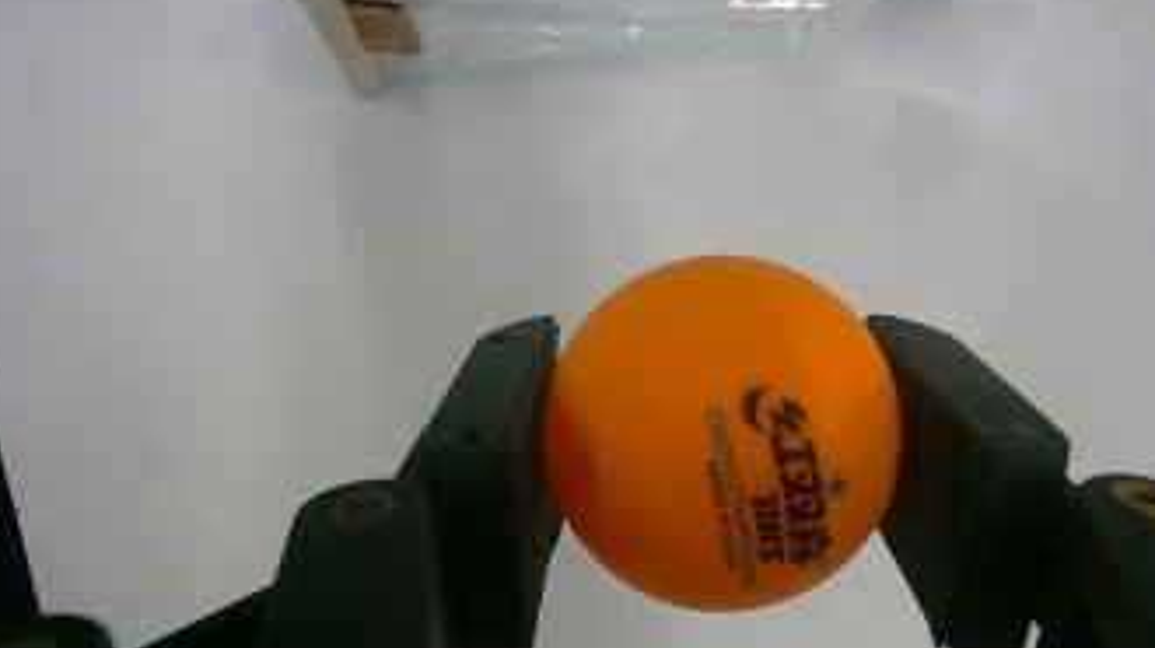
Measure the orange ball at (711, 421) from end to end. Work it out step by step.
Real size: about 4.0 cm
Edge pixels: (600, 310), (848, 558)
Apparent size = sqrt((848 - 600)^2 + (558 - 310)^2) = 351 px
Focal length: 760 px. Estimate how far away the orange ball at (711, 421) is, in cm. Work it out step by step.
Depth = focal length * real size / apparent size = 760 * 4.0 / 351 = 8.7 cm
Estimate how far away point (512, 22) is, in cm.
26.8
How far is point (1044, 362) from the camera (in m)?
0.280
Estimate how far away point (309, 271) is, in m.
0.281
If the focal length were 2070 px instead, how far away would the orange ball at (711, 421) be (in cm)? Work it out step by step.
Depth = focal length * real size / apparent size = 2070 * 4.0 / 351 = 23.6 cm
